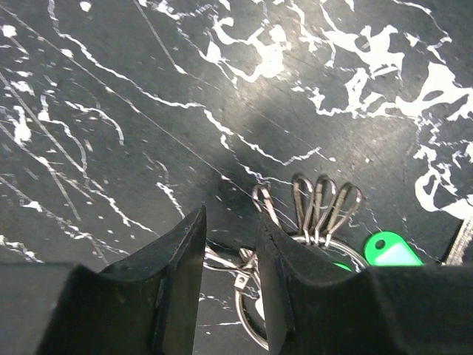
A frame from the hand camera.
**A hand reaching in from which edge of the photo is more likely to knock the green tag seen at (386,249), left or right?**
Right

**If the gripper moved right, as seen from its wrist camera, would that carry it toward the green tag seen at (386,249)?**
Yes

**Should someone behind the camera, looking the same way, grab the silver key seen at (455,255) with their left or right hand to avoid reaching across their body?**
Right

